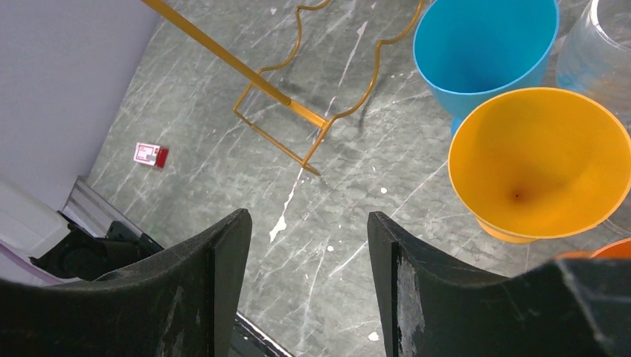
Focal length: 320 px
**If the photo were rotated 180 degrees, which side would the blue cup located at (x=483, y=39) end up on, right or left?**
Left

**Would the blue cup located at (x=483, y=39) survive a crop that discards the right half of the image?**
No

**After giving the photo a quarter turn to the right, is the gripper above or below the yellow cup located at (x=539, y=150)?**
Above

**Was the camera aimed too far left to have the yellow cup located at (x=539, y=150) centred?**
Yes

